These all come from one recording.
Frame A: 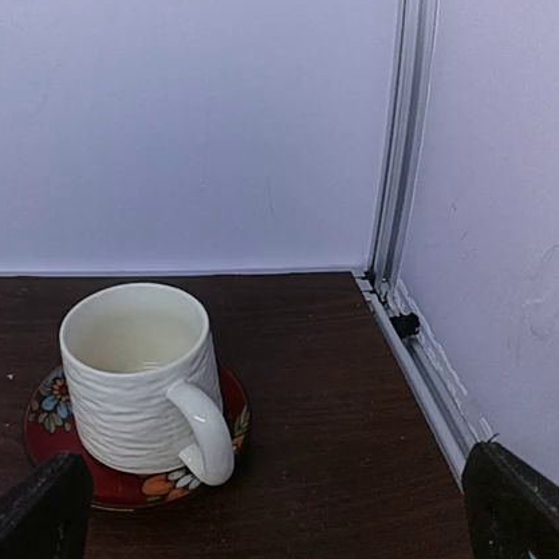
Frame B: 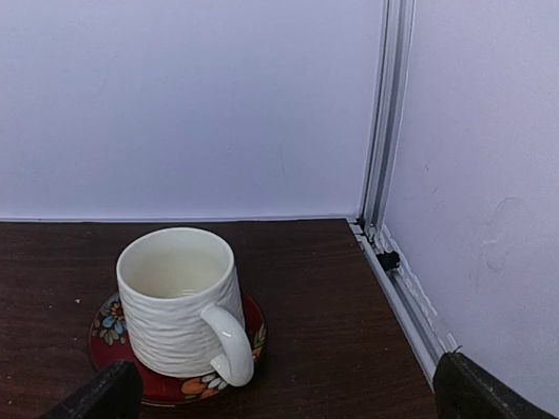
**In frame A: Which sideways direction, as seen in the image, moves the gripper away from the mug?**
Right

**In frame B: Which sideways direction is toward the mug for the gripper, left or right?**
Left

